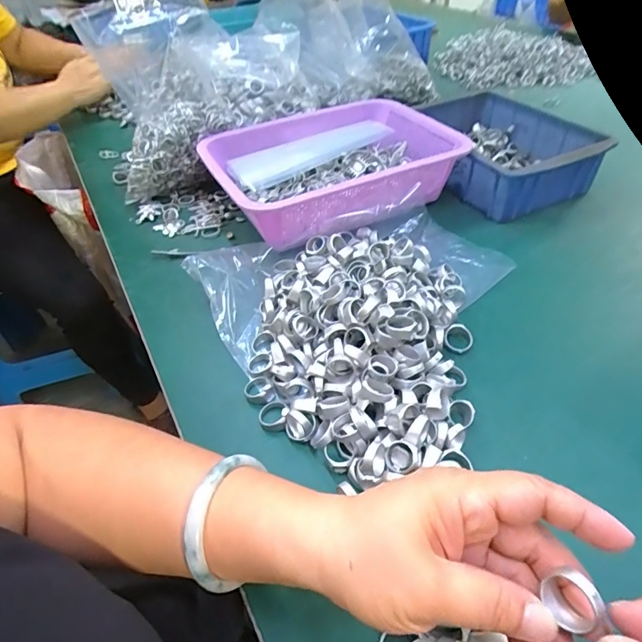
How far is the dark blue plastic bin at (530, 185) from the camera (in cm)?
61.2
